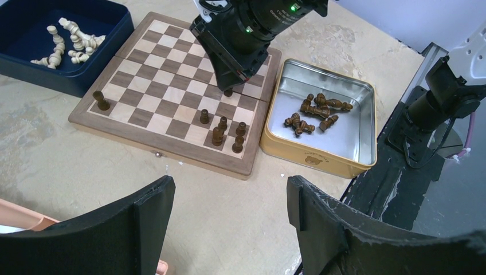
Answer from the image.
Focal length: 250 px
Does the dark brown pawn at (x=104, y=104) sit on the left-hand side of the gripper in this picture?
Yes.
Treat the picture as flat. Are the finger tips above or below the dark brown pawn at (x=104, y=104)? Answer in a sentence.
In the picture, the finger tips are below the dark brown pawn at (x=104, y=104).
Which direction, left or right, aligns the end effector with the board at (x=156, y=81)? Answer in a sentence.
The side of the gripper that the board is on is the left.
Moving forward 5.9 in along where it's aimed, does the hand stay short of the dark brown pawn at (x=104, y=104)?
Yes.
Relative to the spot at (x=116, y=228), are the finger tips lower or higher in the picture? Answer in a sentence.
The finger tips are higher in the picture.
